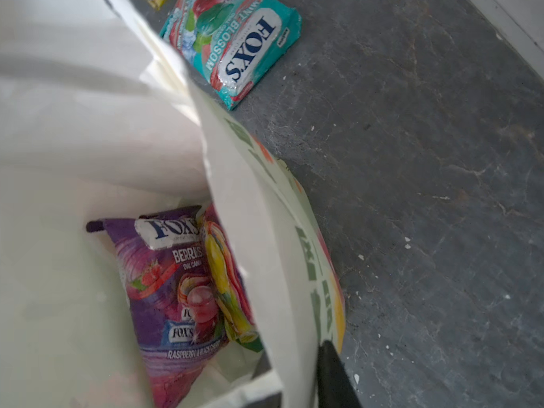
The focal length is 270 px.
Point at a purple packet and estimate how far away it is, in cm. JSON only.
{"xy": [168, 283], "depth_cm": 19.7}
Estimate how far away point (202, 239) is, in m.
0.216
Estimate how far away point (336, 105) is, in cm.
31.5
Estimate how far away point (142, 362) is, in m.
0.191
